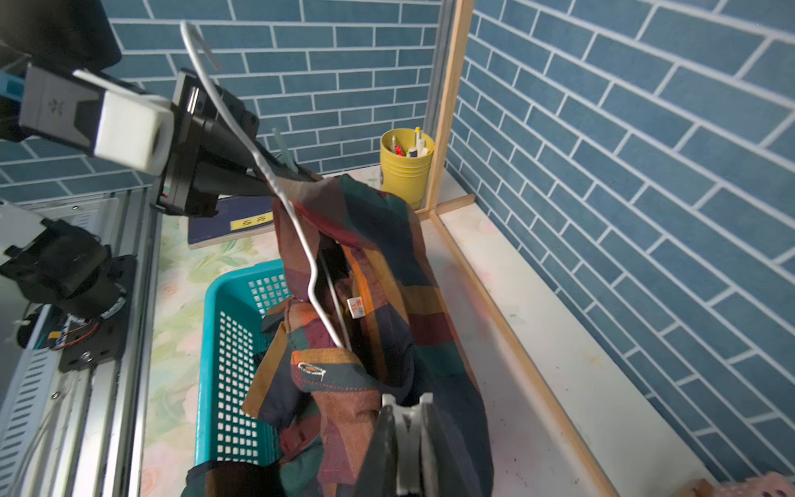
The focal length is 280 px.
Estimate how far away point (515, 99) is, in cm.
57.3
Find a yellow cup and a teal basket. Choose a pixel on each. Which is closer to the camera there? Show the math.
Yellow cup: at (404, 171), depth ≈ 59.2 cm
Teal basket: at (233, 437), depth ≈ 31.8 cm
Compare the depths: 31.8 < 59.2
Closer: teal basket
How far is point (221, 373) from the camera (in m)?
0.341
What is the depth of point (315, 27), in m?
0.579
